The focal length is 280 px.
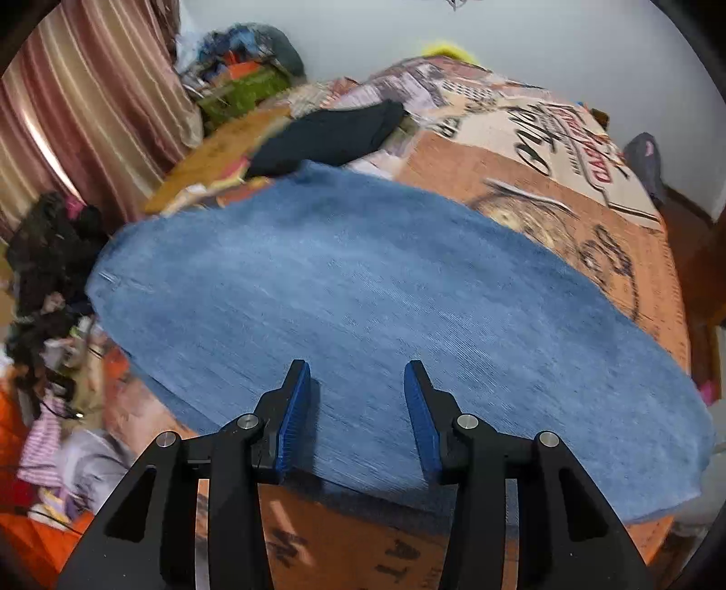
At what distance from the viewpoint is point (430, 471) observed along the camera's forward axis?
0.065 metres

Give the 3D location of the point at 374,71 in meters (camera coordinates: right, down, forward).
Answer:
(0.114, -1.334, 1.225)

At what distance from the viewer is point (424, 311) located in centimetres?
14.3

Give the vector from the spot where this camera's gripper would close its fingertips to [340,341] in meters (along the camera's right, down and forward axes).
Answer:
(-0.008, -0.016, 0.009)

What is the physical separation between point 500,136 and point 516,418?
375 mm

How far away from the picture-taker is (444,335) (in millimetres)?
133

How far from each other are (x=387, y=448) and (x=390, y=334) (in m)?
0.055

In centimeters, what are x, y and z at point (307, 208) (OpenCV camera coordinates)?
(-3.8, -7.5, 21.6)

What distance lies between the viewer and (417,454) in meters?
0.102

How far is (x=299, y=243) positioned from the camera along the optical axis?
195 mm

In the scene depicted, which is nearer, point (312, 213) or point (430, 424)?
point (430, 424)

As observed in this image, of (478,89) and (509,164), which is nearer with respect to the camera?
(509,164)

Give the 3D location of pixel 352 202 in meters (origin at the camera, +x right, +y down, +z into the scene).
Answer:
(-0.001, -0.075, 0.203)

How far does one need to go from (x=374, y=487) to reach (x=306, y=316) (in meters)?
0.093

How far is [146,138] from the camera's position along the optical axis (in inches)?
43.89

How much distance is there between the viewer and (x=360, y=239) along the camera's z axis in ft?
0.598

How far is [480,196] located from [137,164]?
5.772 ft

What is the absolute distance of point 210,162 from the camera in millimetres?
666

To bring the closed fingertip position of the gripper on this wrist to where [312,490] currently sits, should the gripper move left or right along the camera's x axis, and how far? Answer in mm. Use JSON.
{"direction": "left", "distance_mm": 20}

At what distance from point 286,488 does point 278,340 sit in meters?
0.076

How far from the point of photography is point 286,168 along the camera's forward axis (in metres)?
0.389

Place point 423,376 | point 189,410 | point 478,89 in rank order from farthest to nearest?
1. point 478,89
2. point 189,410
3. point 423,376

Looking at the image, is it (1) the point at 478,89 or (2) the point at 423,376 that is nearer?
(2) the point at 423,376

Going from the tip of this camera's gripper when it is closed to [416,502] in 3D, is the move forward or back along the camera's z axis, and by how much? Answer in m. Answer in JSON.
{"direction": "back", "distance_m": 0.039}

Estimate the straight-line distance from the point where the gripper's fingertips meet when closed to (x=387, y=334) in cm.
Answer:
2.7

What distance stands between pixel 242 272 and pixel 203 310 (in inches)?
1.49

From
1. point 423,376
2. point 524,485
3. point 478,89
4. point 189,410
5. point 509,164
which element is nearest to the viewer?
point 524,485
